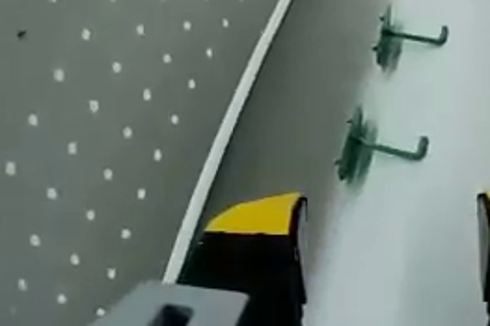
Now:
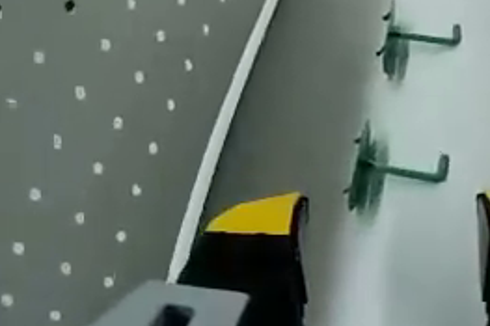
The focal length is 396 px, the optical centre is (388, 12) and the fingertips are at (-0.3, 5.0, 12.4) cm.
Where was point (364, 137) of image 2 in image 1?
[355, 118]
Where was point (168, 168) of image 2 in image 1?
[172, 174]
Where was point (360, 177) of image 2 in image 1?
[350, 152]
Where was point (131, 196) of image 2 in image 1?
[136, 199]
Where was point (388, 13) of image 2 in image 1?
[384, 15]
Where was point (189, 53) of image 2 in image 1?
[193, 73]
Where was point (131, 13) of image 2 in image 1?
[140, 37]
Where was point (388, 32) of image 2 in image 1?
[382, 30]
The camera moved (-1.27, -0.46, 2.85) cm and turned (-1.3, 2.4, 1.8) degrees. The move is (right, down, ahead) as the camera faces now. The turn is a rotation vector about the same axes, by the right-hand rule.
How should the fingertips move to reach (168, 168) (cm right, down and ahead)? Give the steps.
Match in image 1: (172, 174)
Lens distortion: too large to triangulate
Estimated depth: about 17.2 cm
Right of the camera: about -11.5 cm
Down from the camera: about 8.2 cm
From the fingertips = (right, down, depth) - fingertips = (-11.5, 8.2, 17.2) - (-0.3, 5.0, 12.4) = (-11.2, 3.2, 4.8) cm
If I closed now, would that point be between the fingertips? no
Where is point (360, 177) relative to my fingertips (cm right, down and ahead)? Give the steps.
Match in image 1: (350, 152)
Lens distortion: too large to triangulate
Estimated depth: about 17.3 cm
Right of the camera: about -1.3 cm
Down from the camera: about 7.7 cm
From the fingertips = (right, down, depth) - fingertips = (-1.3, 7.7, 17.3) - (-0.3, 5.0, 12.4) = (-1.0, 2.7, 4.9) cm
If I closed now, would that point be between the fingertips? no
